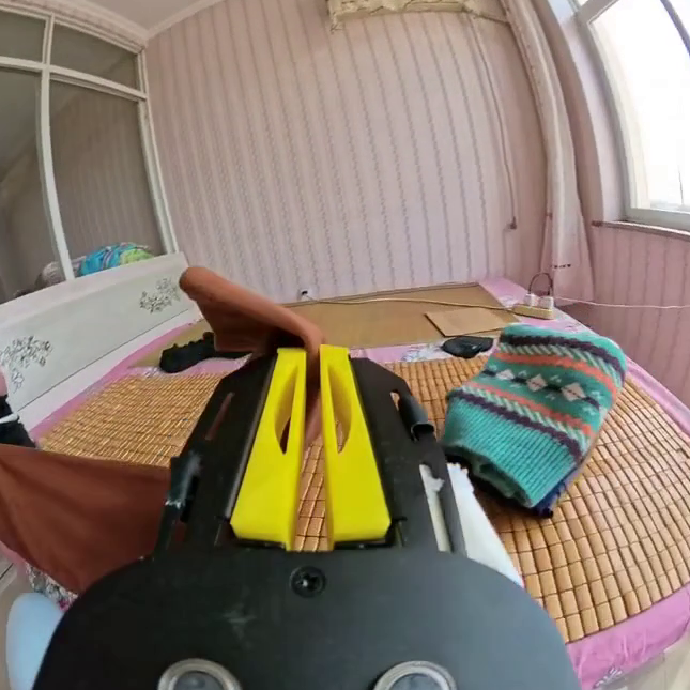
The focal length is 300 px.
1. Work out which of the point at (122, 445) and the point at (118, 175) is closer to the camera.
Of the point at (122, 445) and the point at (118, 175), nearest the camera position is the point at (122, 445).
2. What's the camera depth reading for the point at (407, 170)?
The distance from the camera to the point at (407, 170) is 1.74 metres.
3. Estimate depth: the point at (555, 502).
The point at (555, 502) is at a depth of 0.40 metres.
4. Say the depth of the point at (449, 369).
Along the camera's viewing axis, the point at (449, 369) is 0.94 metres out.
